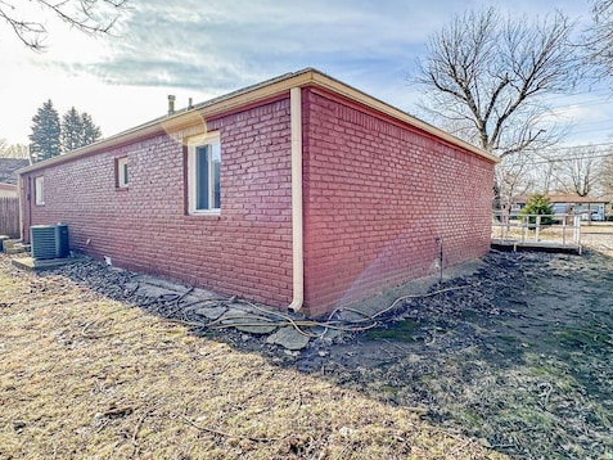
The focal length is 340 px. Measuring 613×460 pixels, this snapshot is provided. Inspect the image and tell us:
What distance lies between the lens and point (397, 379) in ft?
10.0

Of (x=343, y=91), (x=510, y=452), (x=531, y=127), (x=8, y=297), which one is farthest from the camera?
(x=531, y=127)

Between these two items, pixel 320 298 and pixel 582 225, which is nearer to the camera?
pixel 320 298

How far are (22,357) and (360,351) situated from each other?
3403 mm

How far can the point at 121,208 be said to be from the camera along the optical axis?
24.7ft

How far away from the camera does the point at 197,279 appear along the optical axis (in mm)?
5723

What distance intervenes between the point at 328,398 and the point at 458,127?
2227 cm

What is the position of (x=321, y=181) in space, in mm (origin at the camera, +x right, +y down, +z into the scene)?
(187, -628, 4372)

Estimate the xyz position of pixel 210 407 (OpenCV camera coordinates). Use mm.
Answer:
(-718, 1307, 2548)

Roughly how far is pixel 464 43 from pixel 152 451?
22.9m

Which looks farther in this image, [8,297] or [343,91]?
[8,297]

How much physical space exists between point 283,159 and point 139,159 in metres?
4.09

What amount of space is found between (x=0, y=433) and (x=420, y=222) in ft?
21.5

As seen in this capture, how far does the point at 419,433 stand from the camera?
231 cm

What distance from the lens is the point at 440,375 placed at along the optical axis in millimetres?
3149

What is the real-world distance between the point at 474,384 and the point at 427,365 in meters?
0.45

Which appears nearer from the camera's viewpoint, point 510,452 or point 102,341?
point 510,452

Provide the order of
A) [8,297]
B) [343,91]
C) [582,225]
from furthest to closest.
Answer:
1. [582,225]
2. [8,297]
3. [343,91]

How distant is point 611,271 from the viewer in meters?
8.38

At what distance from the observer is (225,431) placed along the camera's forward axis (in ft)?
7.48

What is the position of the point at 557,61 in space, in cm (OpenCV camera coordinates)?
(1255, -855, 1751)

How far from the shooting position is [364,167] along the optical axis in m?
5.19

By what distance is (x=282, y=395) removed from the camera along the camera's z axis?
2761 millimetres
